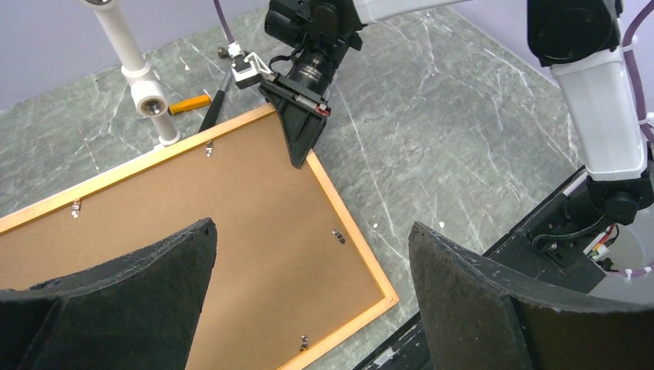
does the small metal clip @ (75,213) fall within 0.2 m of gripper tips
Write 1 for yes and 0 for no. 0
